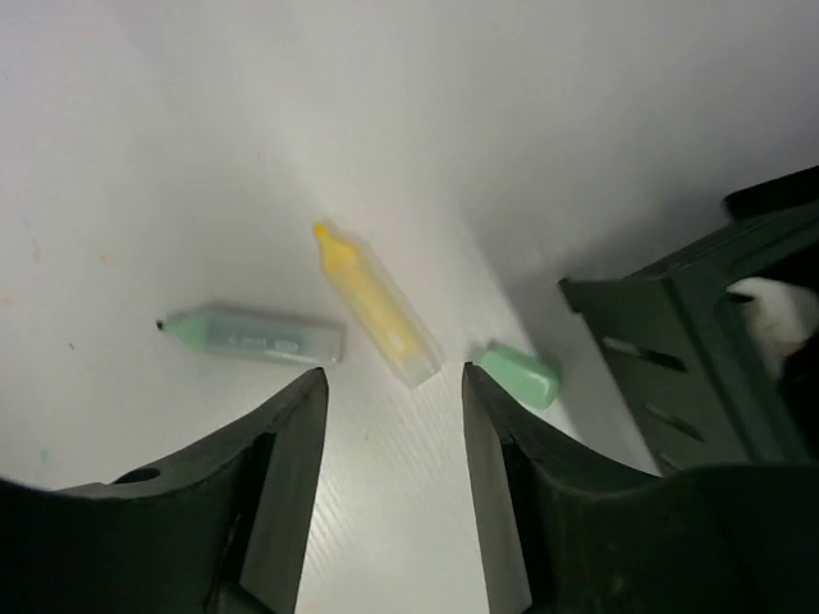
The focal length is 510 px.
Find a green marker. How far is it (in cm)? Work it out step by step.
Pixel: (232, 331)
Opposite edges: (159, 320), (342, 349)
Size in pixels = √((342 - 159)² + (349 - 320)²) = 185 px
True size ≈ 10.8 cm
Distance = focal length · true size / size in pixels = 510 · 10.8 / 185 = 29.8 cm
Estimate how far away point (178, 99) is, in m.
0.281
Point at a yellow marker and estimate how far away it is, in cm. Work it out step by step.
Pixel: (365, 288)
Opposite edges: (320, 224), (428, 377)
Size in pixels = √((428 - 320)² + (377 - 224)²) = 187 px
True size ≈ 10.2 cm
Distance = focal length · true size / size in pixels = 510 · 10.2 / 187 = 27.8 cm
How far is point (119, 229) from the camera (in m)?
0.286
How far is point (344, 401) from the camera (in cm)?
28.4
